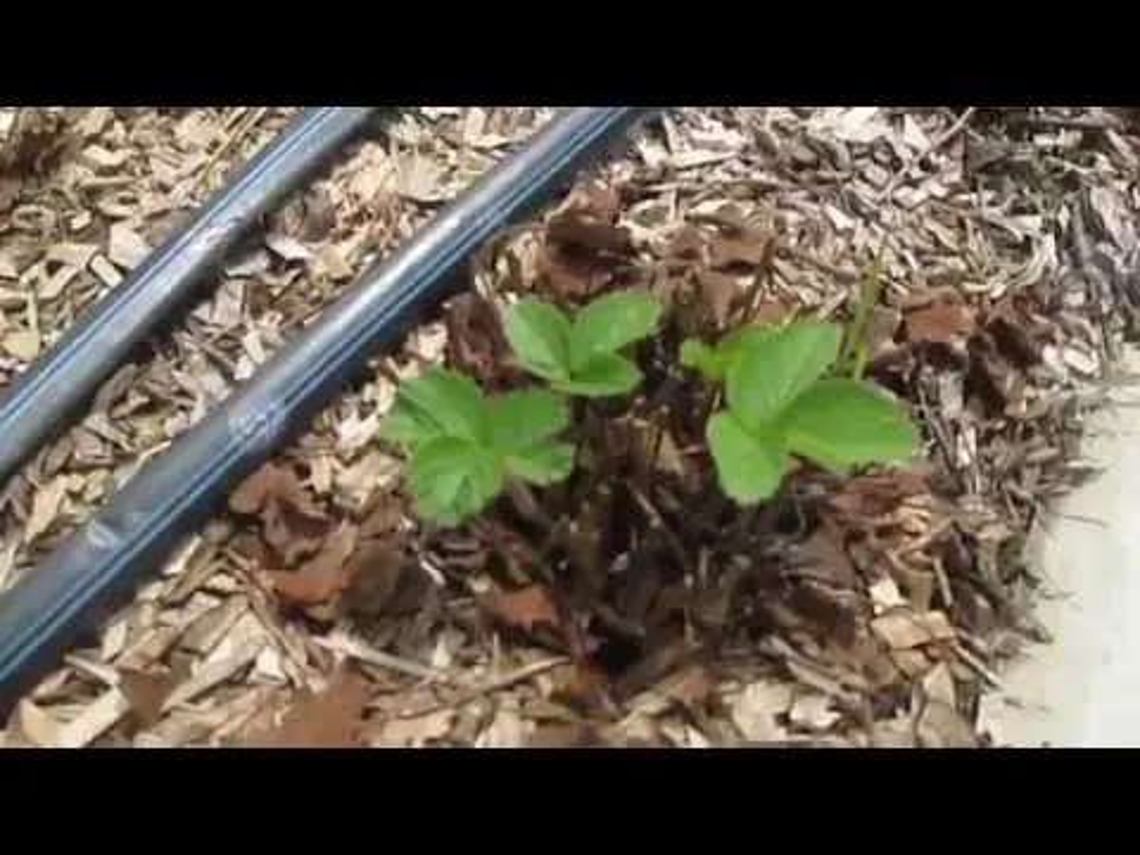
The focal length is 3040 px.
How much distance separates the camera from the light colored wood chip @ (214,673)?
A. 1936 millimeters
B. 915 millimeters
B
Measure the straight-line distance from the young seedling @ (792,409) to the green strawberry leaf @ (849,426). Give it in millimetres.
17 millimeters
Can you tell how far the green strawberry leaf @ (849,426) is from the camera?
A. 883 millimeters
B. 1814 millimeters
A
Depth reading at the young seedling @ (792,409)?
A. 885 millimeters
B. 525 millimeters
A
Quick one: depth of the point at (972,613)?
A. 466 millimeters
B. 935 millimeters
B
What's the as-the-crow-flies distance from the light colored wood chip @ (214,673) to the point at (972,613)?
A. 115 millimeters
B. 232 millimeters
B
Can you see whether the point at (763,637) or the point at (982,231) is farther from the camera?
A. the point at (763,637)
B. the point at (982,231)
B
What's the depth to the point at (252,697)?
A. 908 millimeters
B. 576 millimeters
A
